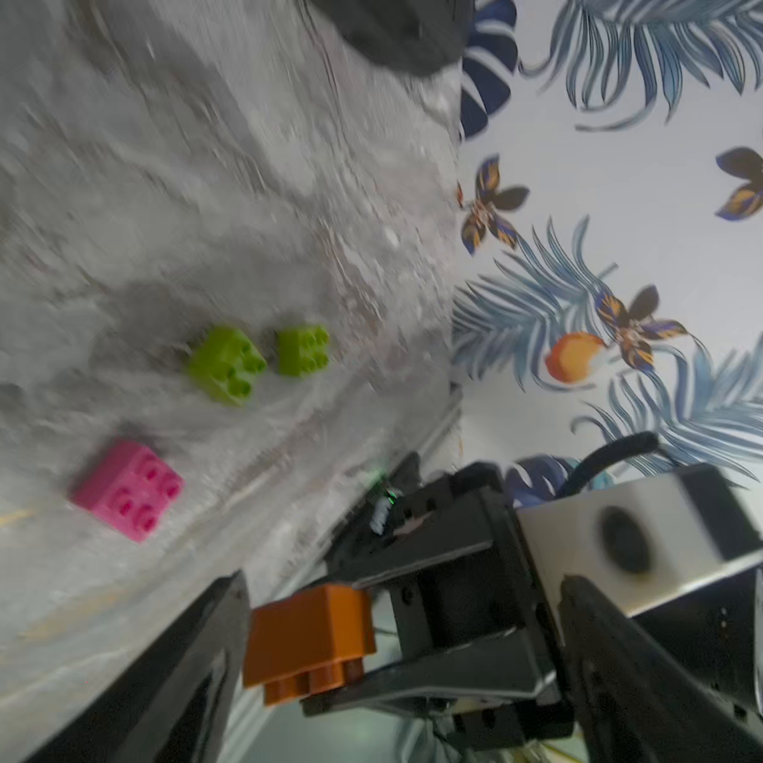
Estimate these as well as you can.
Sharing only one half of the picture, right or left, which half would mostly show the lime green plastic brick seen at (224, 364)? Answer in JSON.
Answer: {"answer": "left"}
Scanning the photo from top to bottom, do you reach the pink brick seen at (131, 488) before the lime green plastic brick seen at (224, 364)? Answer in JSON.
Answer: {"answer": "no"}
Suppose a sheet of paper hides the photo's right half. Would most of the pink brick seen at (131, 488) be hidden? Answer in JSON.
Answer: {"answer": "no"}
